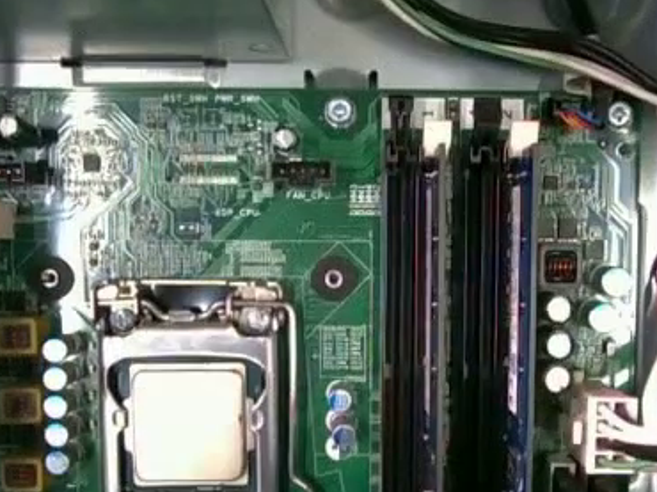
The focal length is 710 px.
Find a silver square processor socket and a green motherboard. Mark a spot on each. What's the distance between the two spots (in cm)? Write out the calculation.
Silver square processor socket: pixel (183, 421), depth ≈ 18.3 cm
Green motherboard: pixel (253, 160), depth ≈ 18.4 cm
Offset across the image ≈ 7.0 cm
Depth offset = 18.4 - 18.3 = 0.1 cm
Total distance = sqrt(offset across the image^2 + depth offset^2) = sqrt(7.0^2 + 0.1^2) = 7.0 cm
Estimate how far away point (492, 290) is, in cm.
17.8
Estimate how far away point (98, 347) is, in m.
0.182
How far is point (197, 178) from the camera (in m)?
0.185
